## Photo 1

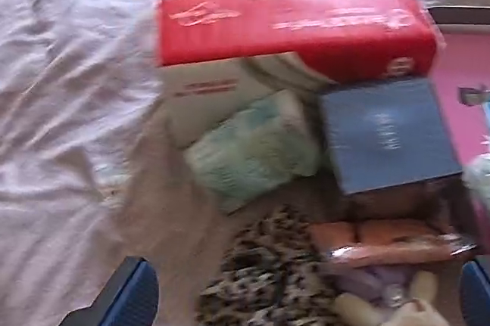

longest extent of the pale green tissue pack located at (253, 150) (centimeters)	7.5
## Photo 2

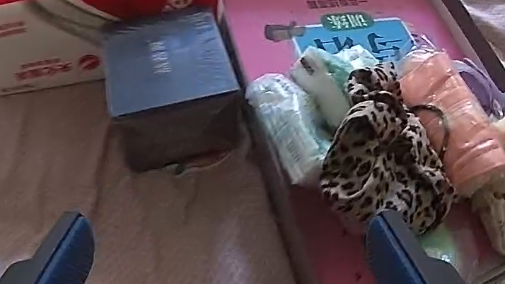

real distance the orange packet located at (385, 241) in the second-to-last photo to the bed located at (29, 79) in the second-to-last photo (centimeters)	29.3
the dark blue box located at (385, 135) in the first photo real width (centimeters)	7.5
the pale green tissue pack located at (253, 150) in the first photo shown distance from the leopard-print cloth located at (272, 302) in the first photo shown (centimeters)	9.0
